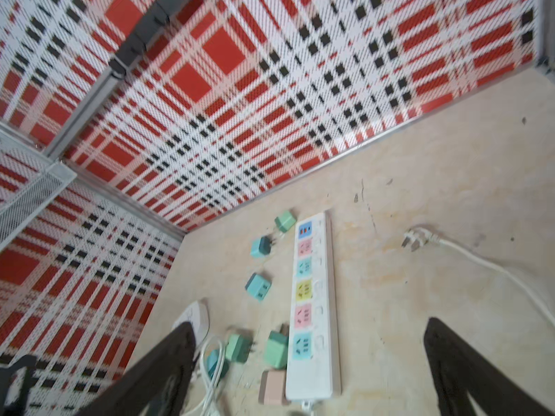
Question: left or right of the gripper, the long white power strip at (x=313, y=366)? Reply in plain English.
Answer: Hmm, right.

